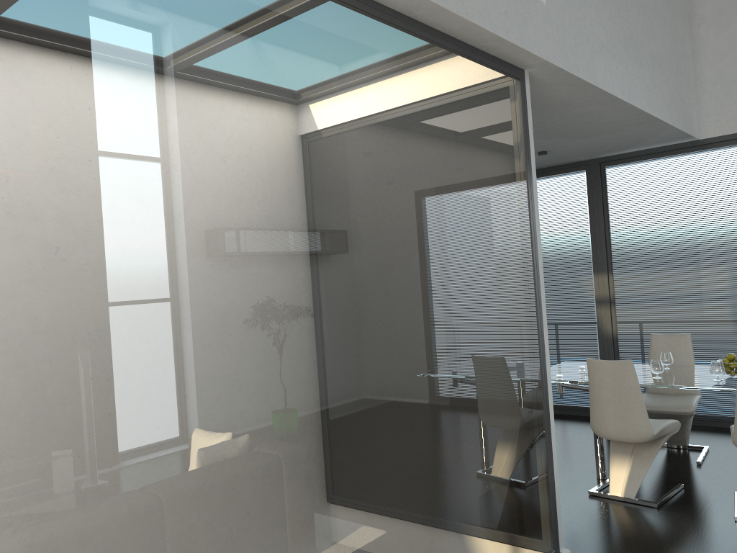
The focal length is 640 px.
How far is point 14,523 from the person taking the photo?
1.42 m

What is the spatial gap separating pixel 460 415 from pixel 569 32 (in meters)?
2.32

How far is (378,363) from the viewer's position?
2422 millimetres

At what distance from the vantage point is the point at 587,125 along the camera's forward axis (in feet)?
16.6

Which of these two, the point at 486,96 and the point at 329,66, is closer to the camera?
the point at 329,66

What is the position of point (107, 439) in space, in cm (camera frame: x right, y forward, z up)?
(-65, 160, -41)

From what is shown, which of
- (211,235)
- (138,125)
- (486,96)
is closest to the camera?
(138,125)

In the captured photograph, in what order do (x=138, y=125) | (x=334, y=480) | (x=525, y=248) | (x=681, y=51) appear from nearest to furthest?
(x=138, y=125) → (x=334, y=480) → (x=525, y=248) → (x=681, y=51)

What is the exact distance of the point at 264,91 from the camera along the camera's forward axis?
6.78 feet

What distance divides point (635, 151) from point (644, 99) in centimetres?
176

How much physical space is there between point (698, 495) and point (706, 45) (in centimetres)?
407

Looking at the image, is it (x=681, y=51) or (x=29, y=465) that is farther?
(x=681, y=51)

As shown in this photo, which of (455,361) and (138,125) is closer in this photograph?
(138,125)

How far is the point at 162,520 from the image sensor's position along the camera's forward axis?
5.56 ft

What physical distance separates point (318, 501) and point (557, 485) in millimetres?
1901

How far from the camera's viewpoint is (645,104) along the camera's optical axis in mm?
4731

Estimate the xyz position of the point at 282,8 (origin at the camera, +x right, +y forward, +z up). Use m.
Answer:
(-0.29, 2.15, 0.90)

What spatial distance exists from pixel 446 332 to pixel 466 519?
0.84 metres

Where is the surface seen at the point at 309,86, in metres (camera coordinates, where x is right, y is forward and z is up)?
(-0.21, 2.22, 0.66)

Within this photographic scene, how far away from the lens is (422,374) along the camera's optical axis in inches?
104

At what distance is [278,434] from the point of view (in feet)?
6.64

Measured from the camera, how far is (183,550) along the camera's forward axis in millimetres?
1738

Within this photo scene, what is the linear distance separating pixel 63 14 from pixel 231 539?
4.87 feet
